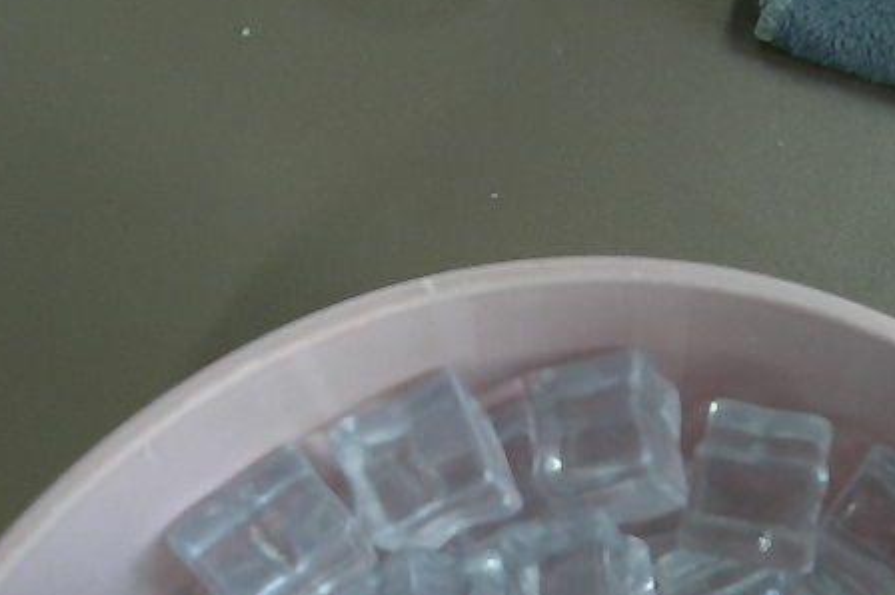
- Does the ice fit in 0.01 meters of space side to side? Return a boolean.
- false
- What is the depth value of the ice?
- The range from the camera to the ice is 0.153 meters.
